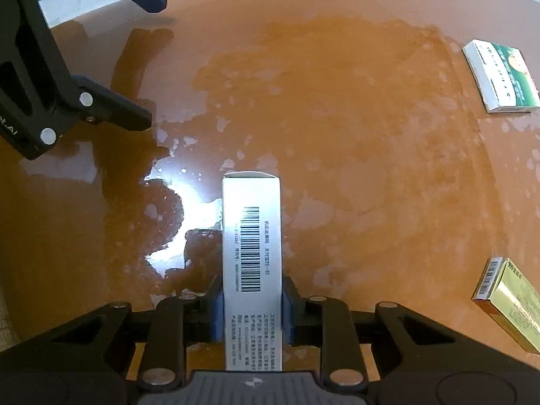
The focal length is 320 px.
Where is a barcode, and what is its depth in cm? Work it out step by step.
Position in the image: (248, 228)
Endpoints: (249, 207), (250, 291)
Apparent span = sqrt((250 - 249)^2 + (291 - 207)^2) = 84 px
True span: about 3.0 cm
Distance from the camera = focal length * true span / apparent span = 320 * 3.0 / 84 = 11.4 cm
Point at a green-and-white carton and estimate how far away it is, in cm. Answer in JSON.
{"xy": [507, 87], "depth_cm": 18.2}
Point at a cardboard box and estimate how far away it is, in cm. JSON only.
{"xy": [505, 294], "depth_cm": 16.3}
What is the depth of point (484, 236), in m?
0.180
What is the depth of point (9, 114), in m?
0.080
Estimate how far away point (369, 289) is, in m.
0.169
